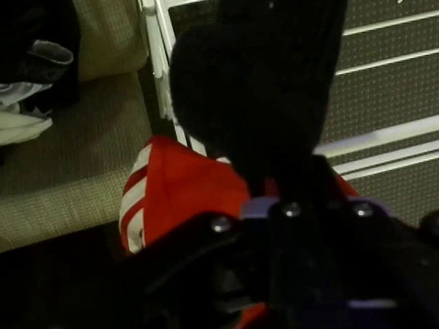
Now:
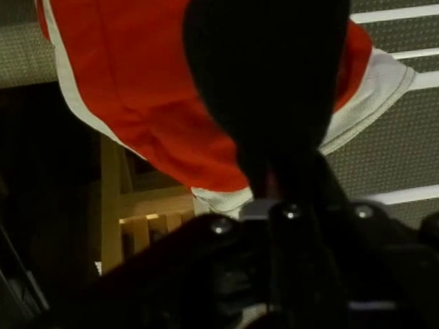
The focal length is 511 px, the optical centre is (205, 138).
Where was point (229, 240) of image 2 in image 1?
on the gripper
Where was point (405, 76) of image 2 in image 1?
hidden
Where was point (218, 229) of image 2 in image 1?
on the gripper
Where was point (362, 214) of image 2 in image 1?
on the gripper
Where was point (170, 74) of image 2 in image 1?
hidden
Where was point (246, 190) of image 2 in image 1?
out of view
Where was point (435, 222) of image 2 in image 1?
on the gripper
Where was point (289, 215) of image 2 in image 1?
on the gripper
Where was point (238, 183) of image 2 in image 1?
out of view
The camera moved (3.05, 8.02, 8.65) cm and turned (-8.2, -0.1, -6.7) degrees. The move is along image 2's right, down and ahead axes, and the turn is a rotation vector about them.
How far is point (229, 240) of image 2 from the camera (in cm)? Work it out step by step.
In image 1: it moves with the camera, so can't triangulate
Depth ≈ 11.6 cm
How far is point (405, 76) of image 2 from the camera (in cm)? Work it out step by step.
In image 1: hidden, so can't triangulate
Depth ≈ 30.6 cm
